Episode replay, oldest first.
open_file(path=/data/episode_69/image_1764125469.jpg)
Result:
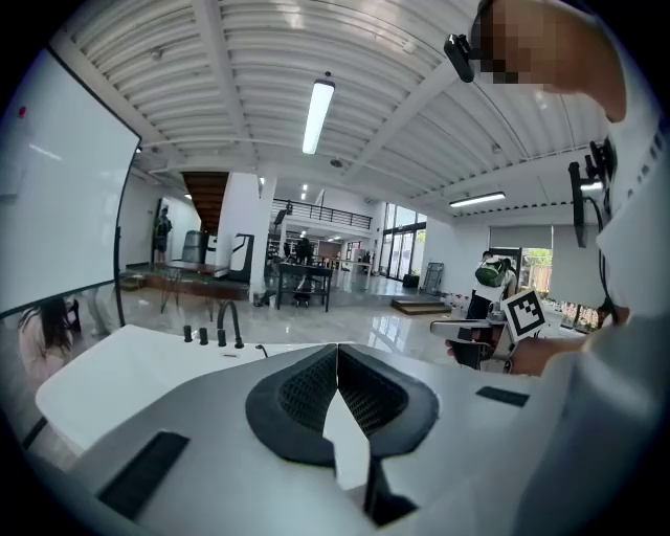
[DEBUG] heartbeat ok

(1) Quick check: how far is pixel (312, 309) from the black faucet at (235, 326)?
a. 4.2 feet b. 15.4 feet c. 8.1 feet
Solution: c
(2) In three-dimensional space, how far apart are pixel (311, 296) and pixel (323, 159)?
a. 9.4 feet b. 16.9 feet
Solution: a
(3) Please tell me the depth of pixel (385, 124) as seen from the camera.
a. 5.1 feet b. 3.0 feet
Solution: a
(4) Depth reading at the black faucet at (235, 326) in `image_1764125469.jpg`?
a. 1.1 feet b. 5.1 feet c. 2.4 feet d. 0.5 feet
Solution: c
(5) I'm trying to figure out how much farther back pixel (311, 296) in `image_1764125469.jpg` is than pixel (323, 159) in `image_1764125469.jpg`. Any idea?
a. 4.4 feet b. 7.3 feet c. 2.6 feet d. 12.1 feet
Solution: c
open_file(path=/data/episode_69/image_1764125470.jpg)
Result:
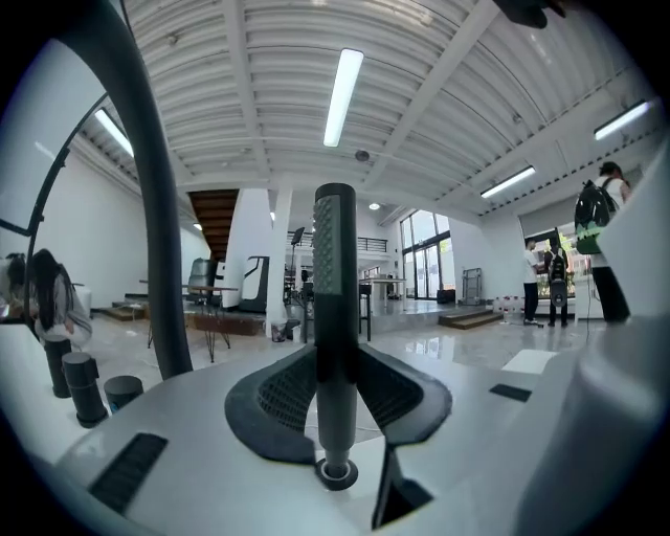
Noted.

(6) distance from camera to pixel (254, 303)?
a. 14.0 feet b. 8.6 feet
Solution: b
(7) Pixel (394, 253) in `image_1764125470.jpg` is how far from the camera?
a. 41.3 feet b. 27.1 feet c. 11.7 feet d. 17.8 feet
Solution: d
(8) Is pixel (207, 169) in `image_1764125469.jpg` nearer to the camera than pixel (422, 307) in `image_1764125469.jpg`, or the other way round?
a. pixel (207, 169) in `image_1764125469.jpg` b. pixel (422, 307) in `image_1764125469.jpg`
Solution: a
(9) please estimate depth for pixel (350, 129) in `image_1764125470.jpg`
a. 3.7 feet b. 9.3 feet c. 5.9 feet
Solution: c
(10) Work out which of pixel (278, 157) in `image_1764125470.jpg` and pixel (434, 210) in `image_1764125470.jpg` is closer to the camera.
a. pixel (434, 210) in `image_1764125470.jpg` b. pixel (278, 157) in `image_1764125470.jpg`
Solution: b
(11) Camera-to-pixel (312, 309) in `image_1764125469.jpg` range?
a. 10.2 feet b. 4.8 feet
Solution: a
